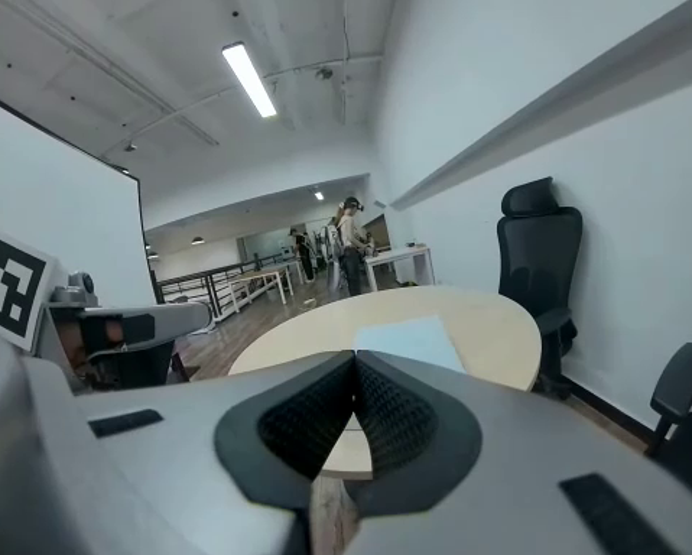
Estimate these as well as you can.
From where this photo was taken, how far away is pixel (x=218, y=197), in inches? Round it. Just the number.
138
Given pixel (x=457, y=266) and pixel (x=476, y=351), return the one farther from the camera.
pixel (x=457, y=266)
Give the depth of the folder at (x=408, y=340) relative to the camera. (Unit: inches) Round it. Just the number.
20
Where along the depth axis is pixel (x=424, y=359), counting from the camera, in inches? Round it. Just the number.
17
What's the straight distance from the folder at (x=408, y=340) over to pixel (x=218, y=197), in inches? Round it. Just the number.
164
